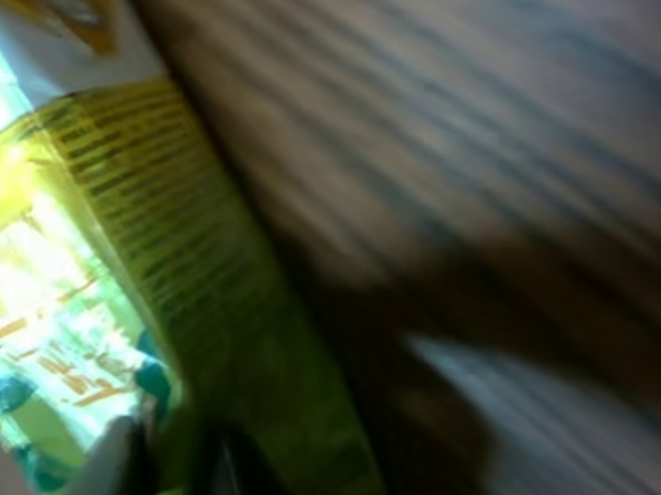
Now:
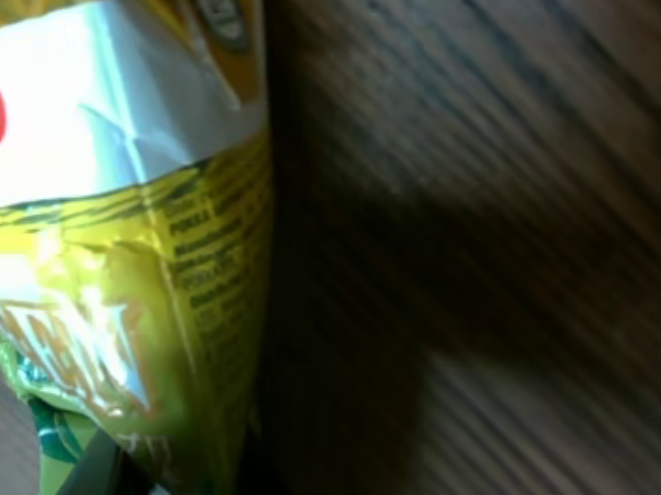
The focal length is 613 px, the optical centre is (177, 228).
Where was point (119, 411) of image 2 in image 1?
moved
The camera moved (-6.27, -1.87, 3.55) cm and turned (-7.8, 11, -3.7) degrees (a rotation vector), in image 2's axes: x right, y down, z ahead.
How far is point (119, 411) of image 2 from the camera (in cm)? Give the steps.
Same point in image 1: it moved, so can't triangulate
Depth ~ 7.2 cm
